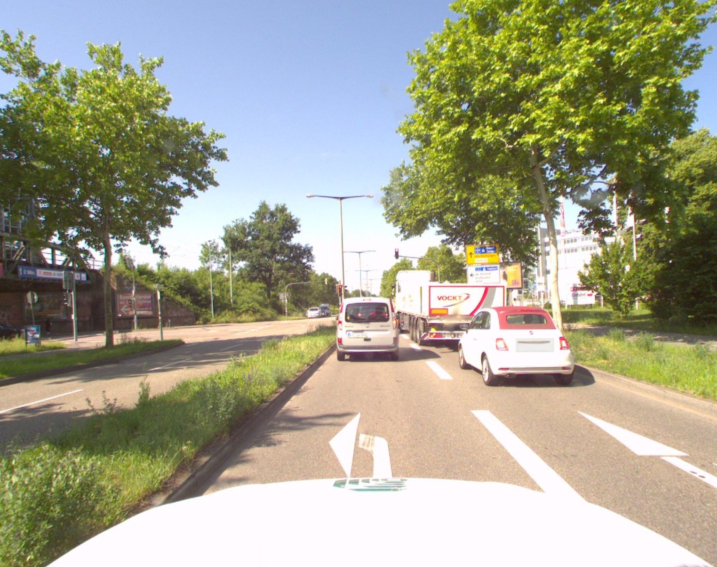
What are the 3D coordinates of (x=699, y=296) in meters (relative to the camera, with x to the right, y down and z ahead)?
(13.69, 0.54, 18.15)

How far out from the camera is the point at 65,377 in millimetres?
12757

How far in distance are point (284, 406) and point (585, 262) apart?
2618cm

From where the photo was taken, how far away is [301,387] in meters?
8.49

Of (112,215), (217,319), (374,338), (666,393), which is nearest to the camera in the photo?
(666,393)

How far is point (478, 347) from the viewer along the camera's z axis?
9207 millimetres

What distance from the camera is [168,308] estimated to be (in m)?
53.1

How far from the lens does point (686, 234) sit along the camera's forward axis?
17.8m

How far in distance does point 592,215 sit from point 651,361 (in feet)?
36.0

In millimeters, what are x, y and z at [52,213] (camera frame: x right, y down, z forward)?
(-12537, -2797, 19029)

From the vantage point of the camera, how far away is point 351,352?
12.8 metres

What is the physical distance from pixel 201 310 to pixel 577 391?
54541mm

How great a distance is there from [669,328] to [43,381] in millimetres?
22777

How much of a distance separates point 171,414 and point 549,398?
5.55m

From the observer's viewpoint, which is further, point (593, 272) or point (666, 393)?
point (593, 272)

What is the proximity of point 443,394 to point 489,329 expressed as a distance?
199 cm

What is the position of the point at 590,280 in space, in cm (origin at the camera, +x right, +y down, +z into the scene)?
(1385, -11, 2716)

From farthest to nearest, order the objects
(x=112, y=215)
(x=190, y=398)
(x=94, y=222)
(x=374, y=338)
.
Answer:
(x=94, y=222), (x=112, y=215), (x=374, y=338), (x=190, y=398)

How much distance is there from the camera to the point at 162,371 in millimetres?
12657

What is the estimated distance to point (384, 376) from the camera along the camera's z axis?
9624 millimetres

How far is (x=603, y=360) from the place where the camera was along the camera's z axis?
9.74 m

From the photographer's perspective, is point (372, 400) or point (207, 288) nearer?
point (372, 400)

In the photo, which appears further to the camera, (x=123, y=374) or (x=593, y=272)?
(x=593, y=272)
